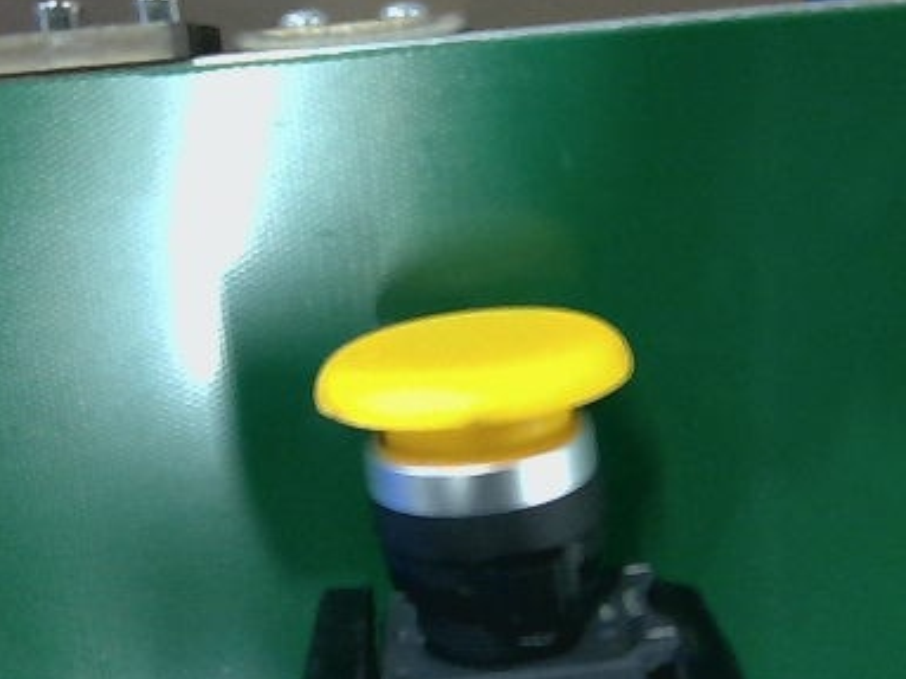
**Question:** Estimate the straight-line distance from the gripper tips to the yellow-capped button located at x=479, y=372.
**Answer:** 5.0 centimetres.

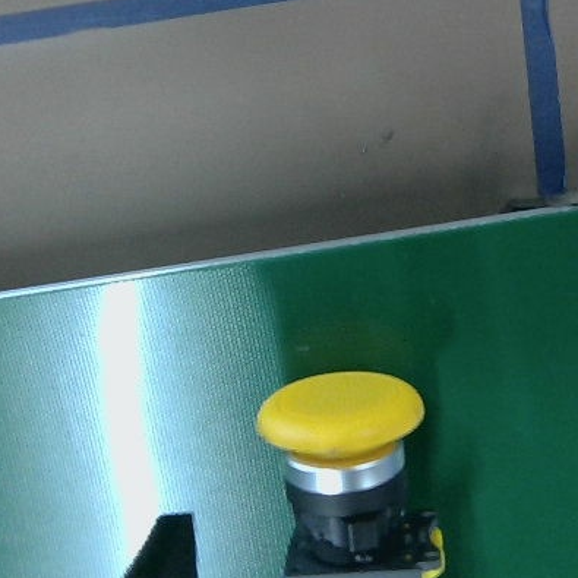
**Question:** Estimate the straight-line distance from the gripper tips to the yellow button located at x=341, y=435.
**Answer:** 2.7 centimetres.

